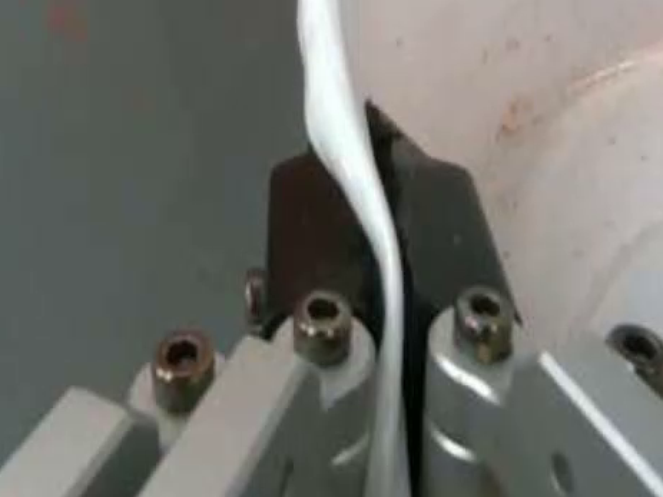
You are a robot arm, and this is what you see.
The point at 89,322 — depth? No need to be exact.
I'd say 0.20 meters.
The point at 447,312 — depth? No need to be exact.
I'd say 0.10 meters.
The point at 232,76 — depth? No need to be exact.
I'd say 0.22 meters.
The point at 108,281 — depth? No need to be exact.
I'd say 0.20 meters.
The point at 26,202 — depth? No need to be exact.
I'd say 0.21 meters.
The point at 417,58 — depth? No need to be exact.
I'd say 0.16 meters.
